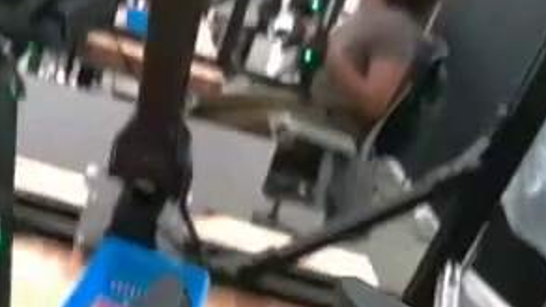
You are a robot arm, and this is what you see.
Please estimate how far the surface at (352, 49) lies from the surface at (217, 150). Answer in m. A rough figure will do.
0.6 meters.
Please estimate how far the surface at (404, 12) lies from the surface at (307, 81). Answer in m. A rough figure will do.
0.4 meters.
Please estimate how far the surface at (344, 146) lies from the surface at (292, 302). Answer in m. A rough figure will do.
1.5 meters.
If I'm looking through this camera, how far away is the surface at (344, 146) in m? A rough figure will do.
2.2 meters.
